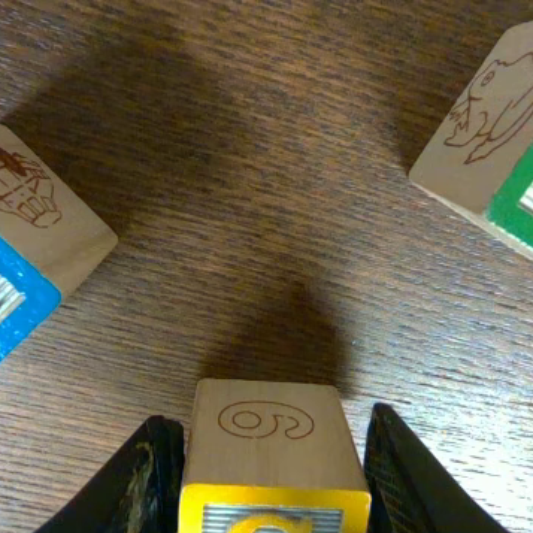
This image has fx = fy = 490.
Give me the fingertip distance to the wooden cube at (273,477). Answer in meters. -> 0.021
